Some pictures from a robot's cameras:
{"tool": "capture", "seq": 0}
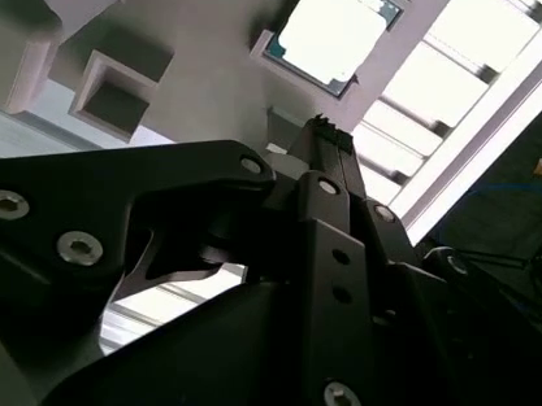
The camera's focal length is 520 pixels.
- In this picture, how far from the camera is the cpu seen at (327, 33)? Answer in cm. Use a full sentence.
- Relative to the camera, the cpu seen at (327, 33) sits at a depth of 24.9 cm.
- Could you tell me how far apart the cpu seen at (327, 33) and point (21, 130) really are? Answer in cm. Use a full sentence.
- Between the cpu seen at (327, 33) and point (21, 130), the distance is 18.7 cm.
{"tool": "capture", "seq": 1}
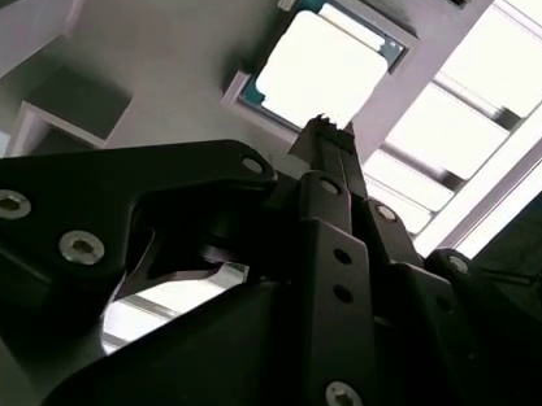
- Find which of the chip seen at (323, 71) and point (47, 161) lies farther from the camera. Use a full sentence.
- Between the chip seen at (323, 71) and point (47, 161), the object deeper in the scene is the chip seen at (323, 71).
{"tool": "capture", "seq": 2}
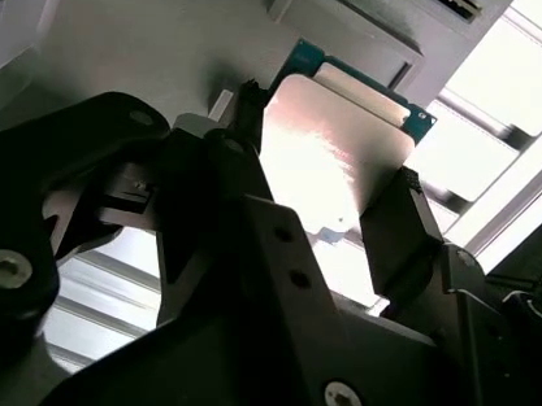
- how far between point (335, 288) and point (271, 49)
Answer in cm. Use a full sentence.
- The 3D distance between point (335, 288) and point (271, 49) comes to 13.2 cm.
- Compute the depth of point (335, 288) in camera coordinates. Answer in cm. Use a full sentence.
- The camera depth at point (335, 288) is 26.7 cm.
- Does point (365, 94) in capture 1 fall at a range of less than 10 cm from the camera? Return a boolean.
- False
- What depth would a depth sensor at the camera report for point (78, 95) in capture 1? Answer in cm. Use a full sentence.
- From the lens, point (78, 95) in capture 1 is about 21.2 cm away.
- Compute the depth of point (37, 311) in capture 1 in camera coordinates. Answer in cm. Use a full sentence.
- Looking through the camera, point (37, 311) in capture 1 is about 7.3 cm away.
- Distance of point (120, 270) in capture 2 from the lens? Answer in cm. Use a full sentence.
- Point (120, 270) in capture 2 appears at a camera distance of 26.5 cm.
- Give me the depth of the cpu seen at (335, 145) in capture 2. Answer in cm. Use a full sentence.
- In camera coordinates, the cpu seen at (335, 145) in capture 2 has a depth of 14.5 cm.
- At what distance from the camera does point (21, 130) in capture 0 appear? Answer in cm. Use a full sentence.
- Seen from the camera, point (21, 130) in capture 0 lies at a depth of 30.4 cm.
